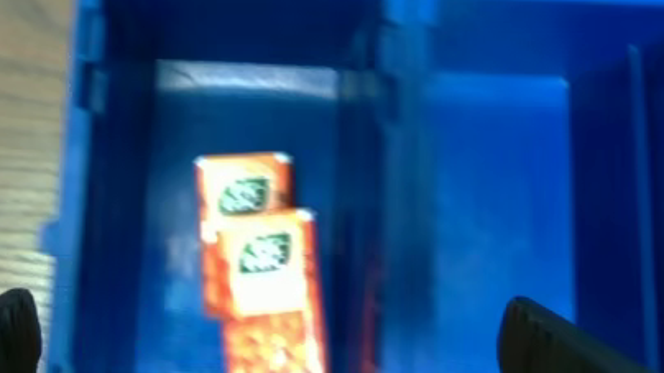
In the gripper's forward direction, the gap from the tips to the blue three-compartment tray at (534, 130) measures 14.4 cm.
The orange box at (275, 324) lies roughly 8.1 cm from the fingertips.
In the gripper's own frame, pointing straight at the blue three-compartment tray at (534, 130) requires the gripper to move down.
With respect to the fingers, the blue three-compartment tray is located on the right.
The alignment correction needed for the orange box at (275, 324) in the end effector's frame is 0.2 cm to the right and 5.8 cm down.
